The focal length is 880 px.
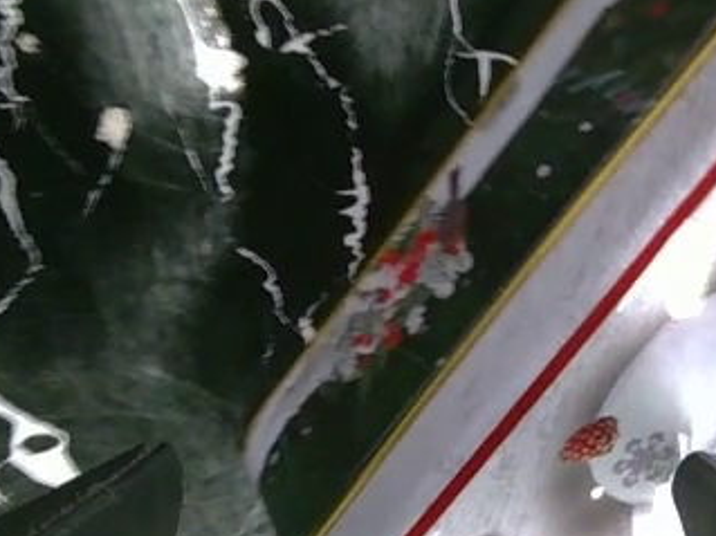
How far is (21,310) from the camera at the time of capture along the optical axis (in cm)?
16.7

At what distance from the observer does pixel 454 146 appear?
18.1 centimetres

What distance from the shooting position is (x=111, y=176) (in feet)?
0.533

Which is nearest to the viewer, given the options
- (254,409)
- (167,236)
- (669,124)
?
(669,124)

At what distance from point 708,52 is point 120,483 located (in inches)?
4.09

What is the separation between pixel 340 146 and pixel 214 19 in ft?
0.107

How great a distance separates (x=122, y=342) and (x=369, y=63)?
0.235 feet

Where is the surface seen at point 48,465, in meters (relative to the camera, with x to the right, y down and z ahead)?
(-0.063, 0.040, 0.181)

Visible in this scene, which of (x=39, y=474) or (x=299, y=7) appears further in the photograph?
(x=39, y=474)

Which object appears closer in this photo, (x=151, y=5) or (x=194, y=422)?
(x=151, y=5)

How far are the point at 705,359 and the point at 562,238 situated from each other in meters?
0.033

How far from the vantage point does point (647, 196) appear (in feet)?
0.409

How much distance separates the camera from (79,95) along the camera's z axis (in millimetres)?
156

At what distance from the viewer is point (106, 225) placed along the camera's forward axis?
0.543ft

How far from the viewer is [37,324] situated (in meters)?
0.169

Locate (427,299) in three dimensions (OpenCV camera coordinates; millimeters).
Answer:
(11, 5, 143)

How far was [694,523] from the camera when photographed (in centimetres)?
13.7

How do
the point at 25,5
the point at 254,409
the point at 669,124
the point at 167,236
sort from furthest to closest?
the point at 254,409
the point at 167,236
the point at 25,5
the point at 669,124

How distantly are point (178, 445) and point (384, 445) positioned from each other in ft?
0.224

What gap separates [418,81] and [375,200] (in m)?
0.025

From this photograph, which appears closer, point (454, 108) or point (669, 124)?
point (669, 124)

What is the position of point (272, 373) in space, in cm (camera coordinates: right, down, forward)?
(-1.8, 2.3, 18.9)

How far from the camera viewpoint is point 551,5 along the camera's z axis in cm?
17.6
